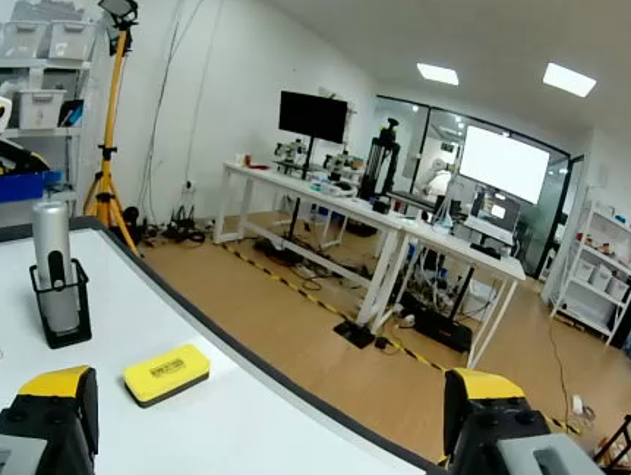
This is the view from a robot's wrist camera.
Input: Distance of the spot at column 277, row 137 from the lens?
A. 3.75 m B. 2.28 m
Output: A
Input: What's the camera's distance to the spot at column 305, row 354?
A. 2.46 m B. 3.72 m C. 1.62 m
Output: C
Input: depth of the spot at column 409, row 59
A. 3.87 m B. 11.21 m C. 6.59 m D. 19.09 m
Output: A
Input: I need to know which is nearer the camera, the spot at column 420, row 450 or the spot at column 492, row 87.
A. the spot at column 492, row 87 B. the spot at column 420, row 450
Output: B
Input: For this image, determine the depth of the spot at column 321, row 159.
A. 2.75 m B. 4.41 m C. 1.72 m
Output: B
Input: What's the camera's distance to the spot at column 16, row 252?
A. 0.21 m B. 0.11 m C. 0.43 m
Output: C
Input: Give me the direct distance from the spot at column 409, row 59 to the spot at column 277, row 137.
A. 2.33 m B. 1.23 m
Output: A
